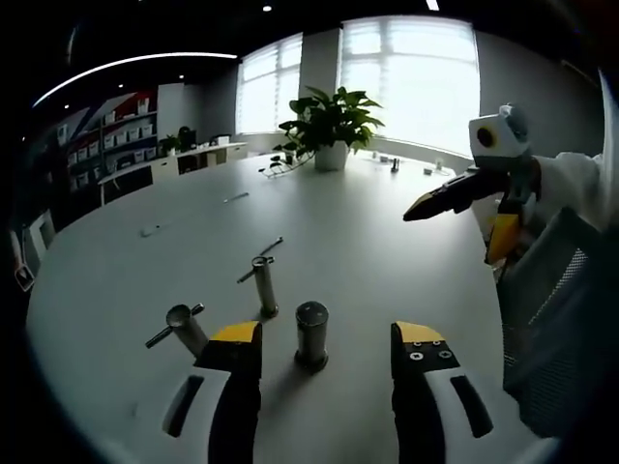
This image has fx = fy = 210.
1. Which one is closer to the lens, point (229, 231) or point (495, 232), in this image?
Closer: point (495, 232)
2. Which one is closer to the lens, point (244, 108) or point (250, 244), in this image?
Closer: point (250, 244)
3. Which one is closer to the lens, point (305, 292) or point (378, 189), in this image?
Closer: point (305, 292)
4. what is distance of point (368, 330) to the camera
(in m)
0.177m, roughly.
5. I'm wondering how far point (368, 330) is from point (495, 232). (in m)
~0.142m
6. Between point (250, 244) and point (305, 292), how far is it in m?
Somewhere around 0.131m.
